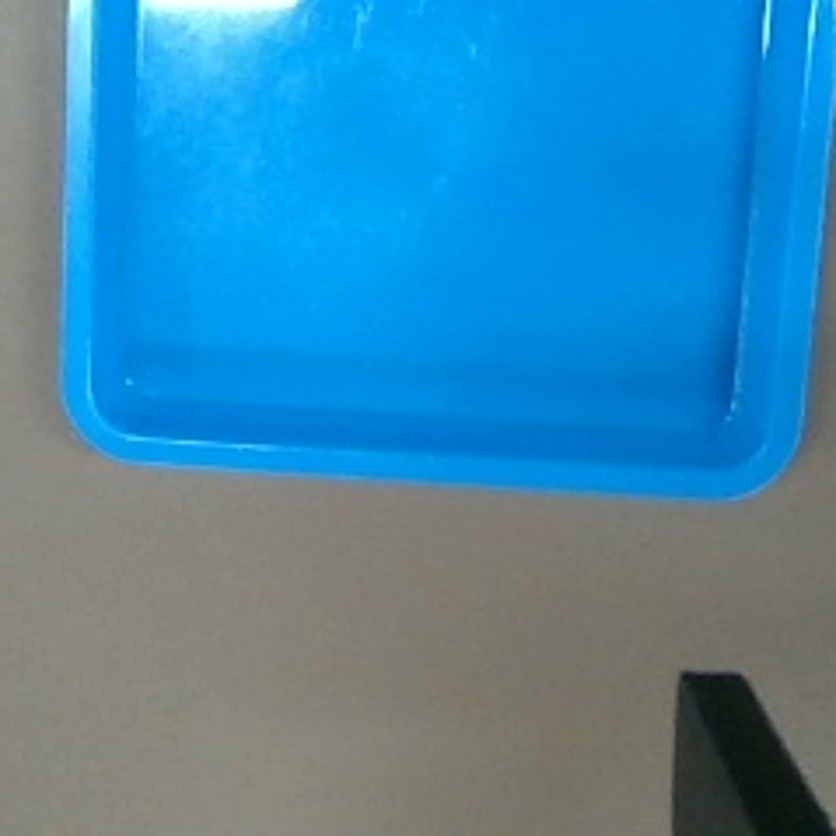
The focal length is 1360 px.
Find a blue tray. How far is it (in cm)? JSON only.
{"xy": [445, 169], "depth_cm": 62.2}
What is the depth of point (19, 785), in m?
0.676
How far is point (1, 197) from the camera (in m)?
0.631
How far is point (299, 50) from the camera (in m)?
0.616
